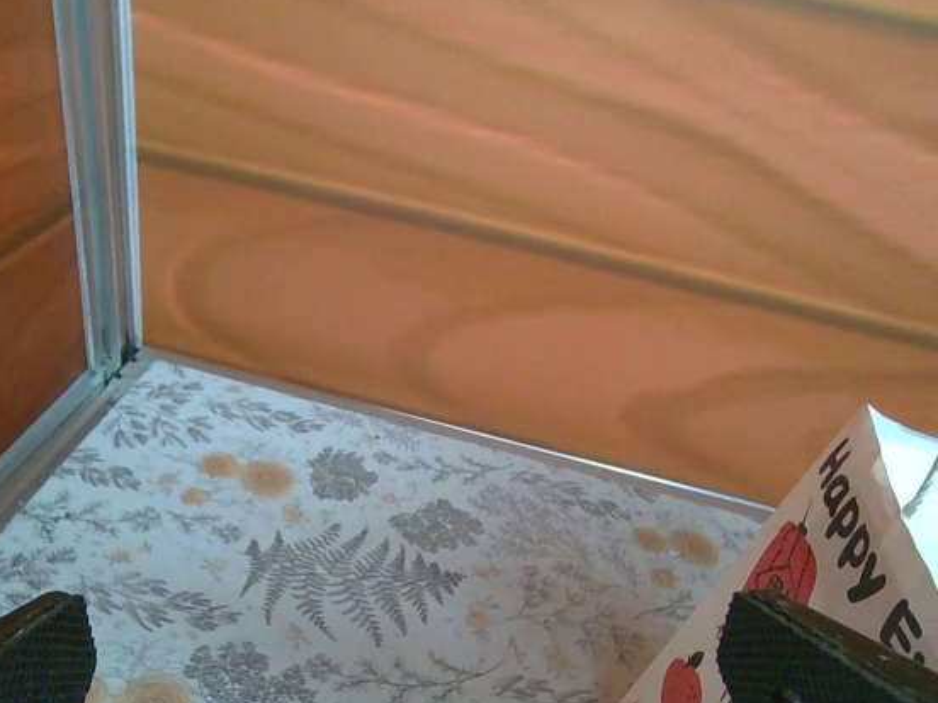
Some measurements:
> Current distance from fingertips to the paper bag at [848, 545] (centimetres)? Tell me briefly.
The separation between the fingertips and the paper bag at [848, 545] measures 18 centimeters.
